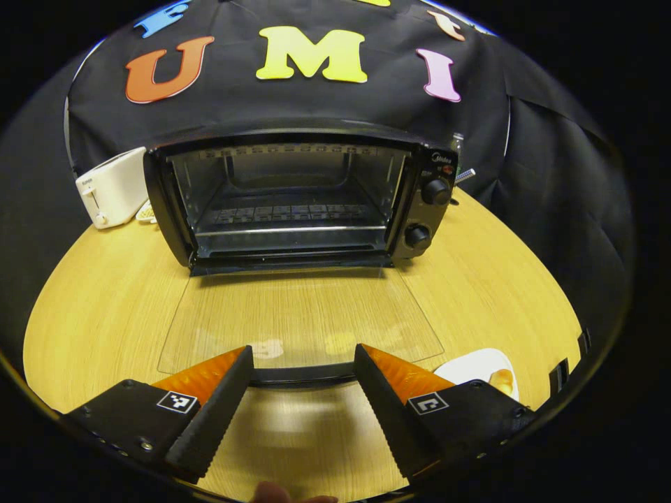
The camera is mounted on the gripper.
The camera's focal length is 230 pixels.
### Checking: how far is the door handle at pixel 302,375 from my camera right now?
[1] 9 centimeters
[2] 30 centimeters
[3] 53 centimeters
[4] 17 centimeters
4

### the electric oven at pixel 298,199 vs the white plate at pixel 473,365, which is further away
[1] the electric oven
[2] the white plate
1

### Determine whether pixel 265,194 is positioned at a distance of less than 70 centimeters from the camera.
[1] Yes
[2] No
1

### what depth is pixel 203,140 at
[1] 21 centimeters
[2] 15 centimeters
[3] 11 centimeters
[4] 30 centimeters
2

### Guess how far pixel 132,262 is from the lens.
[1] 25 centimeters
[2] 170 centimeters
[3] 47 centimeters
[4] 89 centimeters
1

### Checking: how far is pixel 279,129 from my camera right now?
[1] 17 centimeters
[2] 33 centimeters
1

